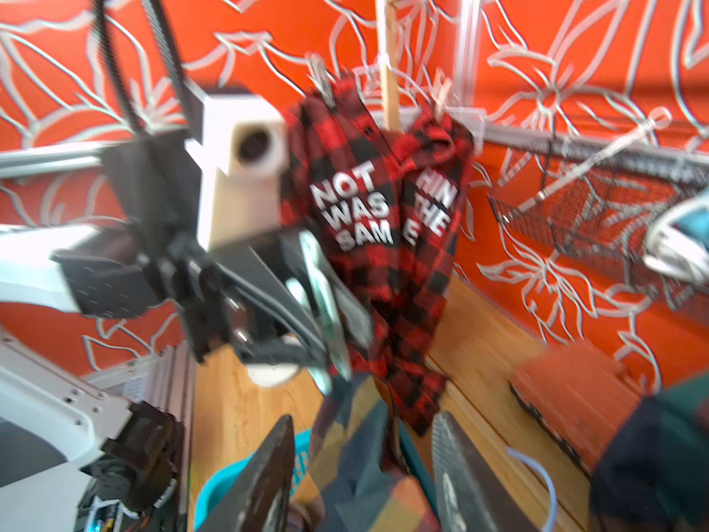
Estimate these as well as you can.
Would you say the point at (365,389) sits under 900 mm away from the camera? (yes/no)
yes
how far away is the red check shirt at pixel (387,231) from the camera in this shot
The camera is 49.4 cm from the red check shirt at pixel (387,231).
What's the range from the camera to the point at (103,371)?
It's 69.2 cm away.
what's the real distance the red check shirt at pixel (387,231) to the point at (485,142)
Around 40.2 cm.
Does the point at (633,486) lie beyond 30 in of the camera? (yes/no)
no
